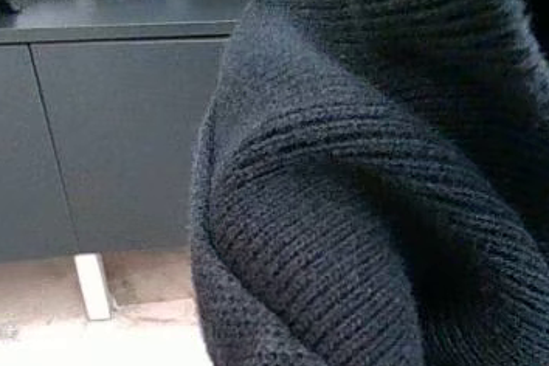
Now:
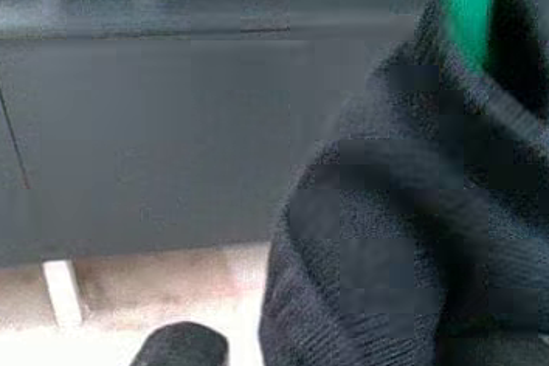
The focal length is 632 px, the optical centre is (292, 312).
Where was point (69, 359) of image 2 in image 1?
[98, 350]
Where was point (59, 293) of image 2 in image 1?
[89, 288]
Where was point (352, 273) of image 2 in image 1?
moved
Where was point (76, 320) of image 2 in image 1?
[105, 314]
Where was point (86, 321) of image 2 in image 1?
[114, 316]
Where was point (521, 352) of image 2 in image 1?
on the gripper
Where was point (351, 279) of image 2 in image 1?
moved
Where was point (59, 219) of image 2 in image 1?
[92, 213]
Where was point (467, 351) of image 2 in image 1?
on the gripper
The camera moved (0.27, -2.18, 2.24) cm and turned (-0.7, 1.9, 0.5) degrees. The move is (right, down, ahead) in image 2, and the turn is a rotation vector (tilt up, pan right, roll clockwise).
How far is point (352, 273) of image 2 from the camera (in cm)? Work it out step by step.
Same point in image 1: it moved, so can't triangulate
Estimated depth ≈ 8.0 cm
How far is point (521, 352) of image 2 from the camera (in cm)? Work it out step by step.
Same point in image 1: it moves with the camera, so can't triangulate
Estimated depth ≈ 7.8 cm
